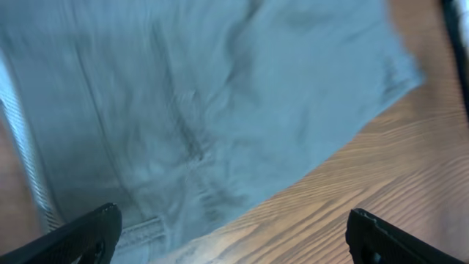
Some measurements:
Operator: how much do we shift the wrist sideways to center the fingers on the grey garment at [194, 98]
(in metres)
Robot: 0.039 to the left
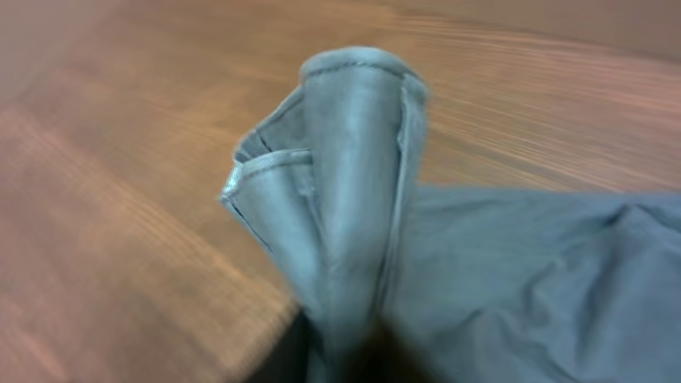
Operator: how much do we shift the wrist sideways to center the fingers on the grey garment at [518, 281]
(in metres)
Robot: 0.136 to the right
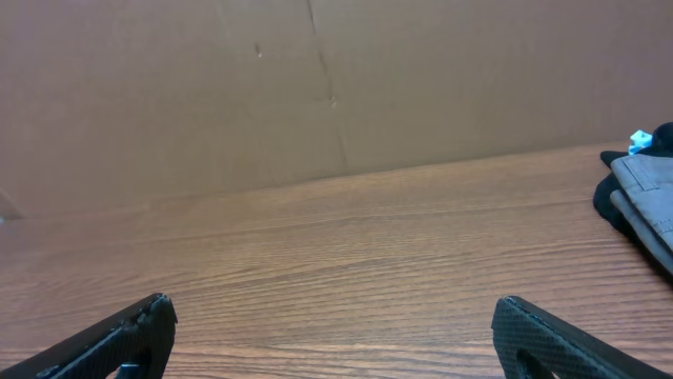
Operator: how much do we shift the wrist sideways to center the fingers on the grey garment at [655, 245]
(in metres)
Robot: 0.282 to the right
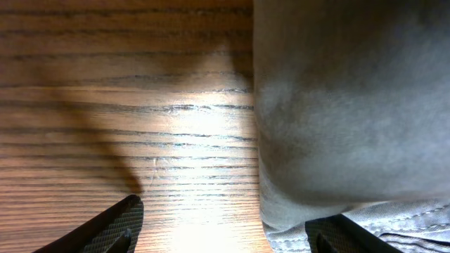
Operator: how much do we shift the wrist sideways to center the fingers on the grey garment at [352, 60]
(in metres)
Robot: 0.033 to the right
